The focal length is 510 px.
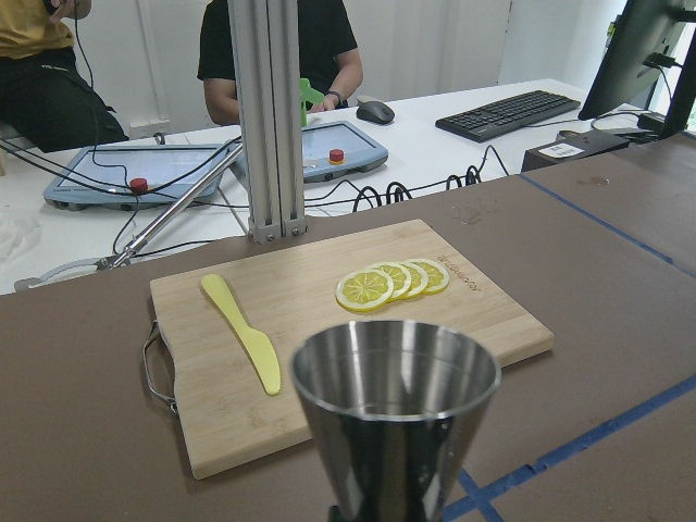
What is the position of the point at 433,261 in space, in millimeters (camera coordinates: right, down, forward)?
(93, -2, 553)

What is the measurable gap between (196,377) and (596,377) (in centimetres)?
34.4

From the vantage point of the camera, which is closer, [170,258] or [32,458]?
[32,458]

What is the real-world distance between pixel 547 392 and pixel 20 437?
42.4 centimetres

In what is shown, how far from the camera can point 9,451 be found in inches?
14.79

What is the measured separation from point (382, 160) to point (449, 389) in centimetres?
93.3

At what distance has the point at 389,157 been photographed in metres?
1.099

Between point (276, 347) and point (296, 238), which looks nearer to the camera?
point (276, 347)

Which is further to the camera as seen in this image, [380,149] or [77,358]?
[380,149]

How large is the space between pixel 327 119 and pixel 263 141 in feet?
2.596

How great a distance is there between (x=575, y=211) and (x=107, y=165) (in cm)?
82.8

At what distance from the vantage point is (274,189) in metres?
0.576

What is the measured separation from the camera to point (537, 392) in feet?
1.413

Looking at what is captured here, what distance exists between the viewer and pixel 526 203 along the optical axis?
2.341 feet

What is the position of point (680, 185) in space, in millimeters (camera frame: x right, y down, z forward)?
(507, -120, 771)

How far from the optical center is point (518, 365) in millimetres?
456

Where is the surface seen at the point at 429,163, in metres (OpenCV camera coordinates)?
(0.170, -0.212, 1.072)

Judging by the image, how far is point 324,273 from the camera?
538mm

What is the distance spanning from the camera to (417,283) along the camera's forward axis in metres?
0.514

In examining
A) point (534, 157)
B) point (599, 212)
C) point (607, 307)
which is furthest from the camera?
point (534, 157)

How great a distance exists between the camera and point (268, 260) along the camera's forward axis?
1.825ft

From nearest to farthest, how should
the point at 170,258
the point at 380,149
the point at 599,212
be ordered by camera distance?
1. the point at 170,258
2. the point at 599,212
3. the point at 380,149
